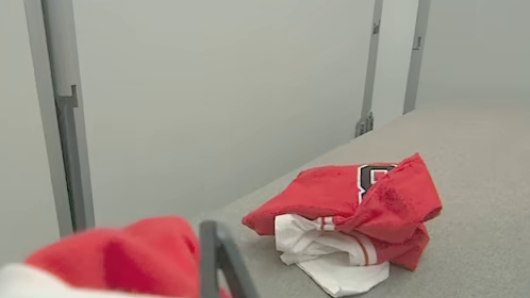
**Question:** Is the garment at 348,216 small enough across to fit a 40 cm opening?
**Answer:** Yes.

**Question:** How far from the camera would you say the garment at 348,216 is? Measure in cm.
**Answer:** 52.1

